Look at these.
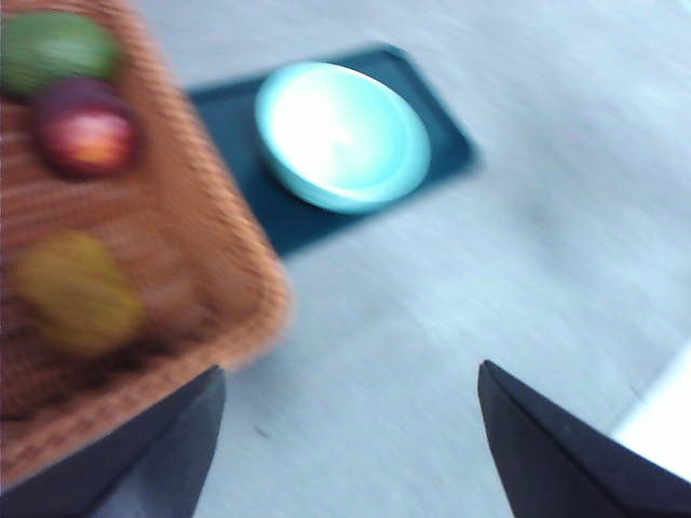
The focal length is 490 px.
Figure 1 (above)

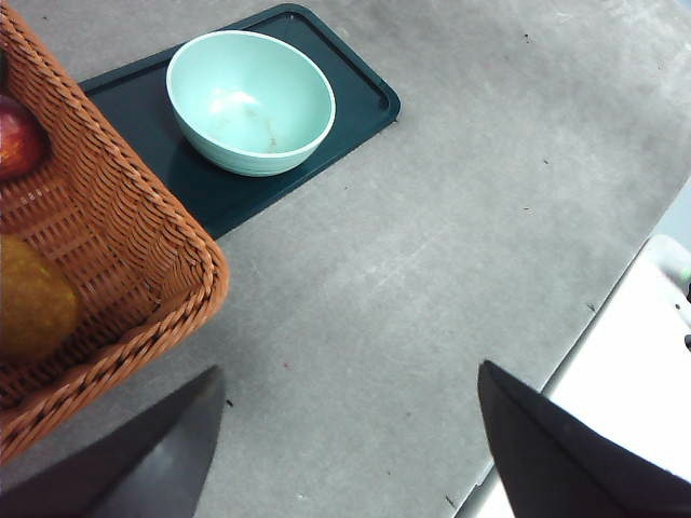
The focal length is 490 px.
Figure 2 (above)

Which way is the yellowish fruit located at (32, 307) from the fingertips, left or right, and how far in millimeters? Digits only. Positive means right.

-167

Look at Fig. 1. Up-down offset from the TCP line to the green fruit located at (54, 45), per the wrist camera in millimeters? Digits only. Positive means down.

-89

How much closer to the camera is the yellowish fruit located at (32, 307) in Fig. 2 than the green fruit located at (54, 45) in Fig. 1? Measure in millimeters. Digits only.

49

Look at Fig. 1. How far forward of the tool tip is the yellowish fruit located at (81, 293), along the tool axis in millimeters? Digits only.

126

